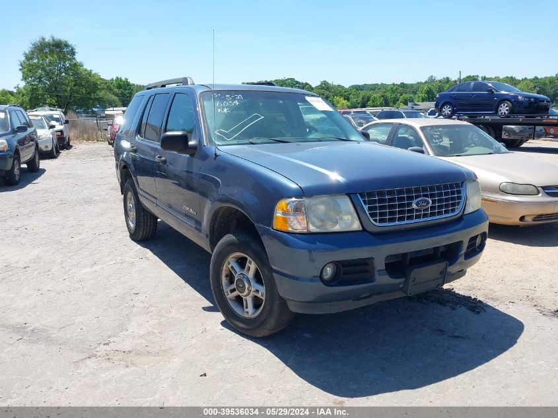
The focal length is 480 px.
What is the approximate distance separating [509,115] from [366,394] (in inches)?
666

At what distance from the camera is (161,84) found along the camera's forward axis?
6.32 m

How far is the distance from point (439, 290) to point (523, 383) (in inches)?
60.5

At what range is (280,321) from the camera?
3.44m

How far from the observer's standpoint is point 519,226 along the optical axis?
680 centimetres

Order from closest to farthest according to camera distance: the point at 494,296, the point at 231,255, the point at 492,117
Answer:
the point at 231,255, the point at 494,296, the point at 492,117

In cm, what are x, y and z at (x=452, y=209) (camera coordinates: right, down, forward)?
(131, 0, 363)

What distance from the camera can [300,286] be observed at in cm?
308

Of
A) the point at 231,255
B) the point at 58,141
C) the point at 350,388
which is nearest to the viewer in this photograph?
the point at 350,388

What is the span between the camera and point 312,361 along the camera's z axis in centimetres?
335

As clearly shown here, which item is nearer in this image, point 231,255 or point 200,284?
point 231,255

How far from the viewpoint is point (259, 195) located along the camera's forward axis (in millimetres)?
3334

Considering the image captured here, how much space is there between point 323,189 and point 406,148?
4836 mm

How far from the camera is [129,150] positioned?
6039 mm

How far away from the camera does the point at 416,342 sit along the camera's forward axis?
11.8ft

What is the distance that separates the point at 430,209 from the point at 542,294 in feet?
6.32

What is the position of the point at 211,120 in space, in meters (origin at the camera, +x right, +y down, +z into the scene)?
(-0.61, -0.81, 4.36)

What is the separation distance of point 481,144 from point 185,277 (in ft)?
17.3

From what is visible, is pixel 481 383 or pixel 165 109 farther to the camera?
pixel 165 109

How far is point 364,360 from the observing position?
336 centimetres

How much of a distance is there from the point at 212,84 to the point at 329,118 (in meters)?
1.26

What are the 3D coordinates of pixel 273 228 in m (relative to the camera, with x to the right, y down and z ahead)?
(-0.04, 0.13, 3.20)

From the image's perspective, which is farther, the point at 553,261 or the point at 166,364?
the point at 553,261
